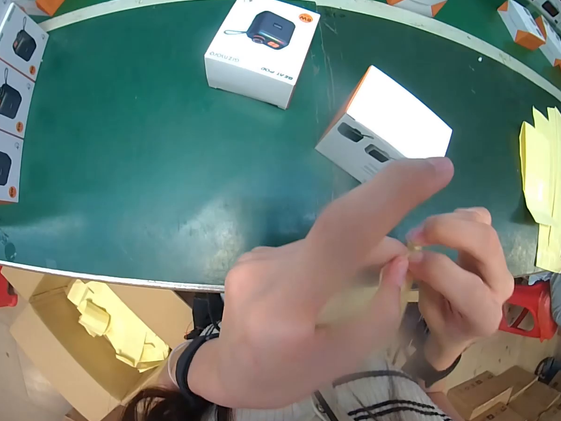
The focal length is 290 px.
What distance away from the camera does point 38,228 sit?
0.282m

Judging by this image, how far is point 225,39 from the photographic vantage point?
0.261m

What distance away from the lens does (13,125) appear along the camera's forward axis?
0.846 feet

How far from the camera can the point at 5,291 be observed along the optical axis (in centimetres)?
79.3

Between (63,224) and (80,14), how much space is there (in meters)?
0.357

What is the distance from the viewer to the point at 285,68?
267 millimetres

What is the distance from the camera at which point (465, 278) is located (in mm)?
110

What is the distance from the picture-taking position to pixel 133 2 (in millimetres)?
318

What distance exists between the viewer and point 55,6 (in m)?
0.302

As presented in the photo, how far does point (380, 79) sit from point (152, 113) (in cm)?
25.7

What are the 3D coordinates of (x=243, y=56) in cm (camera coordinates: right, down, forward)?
(-3.1, -15.7, 26.2)

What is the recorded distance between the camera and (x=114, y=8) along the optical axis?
1.028 feet

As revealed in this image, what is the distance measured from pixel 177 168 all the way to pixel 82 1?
404mm

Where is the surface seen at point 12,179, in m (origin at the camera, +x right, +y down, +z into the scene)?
(-0.365, -0.048, 0.267)

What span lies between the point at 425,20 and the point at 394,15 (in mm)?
70

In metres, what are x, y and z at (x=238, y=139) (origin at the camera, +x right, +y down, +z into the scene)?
(-0.047, -0.081, 0.318)
